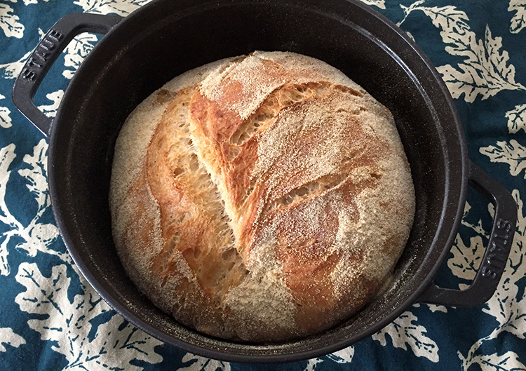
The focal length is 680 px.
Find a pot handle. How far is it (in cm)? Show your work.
Position in the image: (491, 251)
Endpoints: (462, 306), (504, 188)
Size in the image = √((504 - 462)² + (306 - 188)²) = 125 px
Real size ≈ 8.0 cm
Depth = focal length · real size / size in the image = 680 · 8.0 / 125 = 43.5 cm
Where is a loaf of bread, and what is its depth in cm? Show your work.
Position in the image: (261, 196)
Endpoints: (111, 209), (412, 186)
Size in the image = √((412 - 111)² + (209 - 186)²) = 302 px
Real size ≈ 20.0 cm
Depth = focal length · real size / size in the image = 680 · 20.0 / 302 = 45.0 cm
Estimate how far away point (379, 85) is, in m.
0.522
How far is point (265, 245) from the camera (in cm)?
43.7
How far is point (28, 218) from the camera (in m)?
0.524
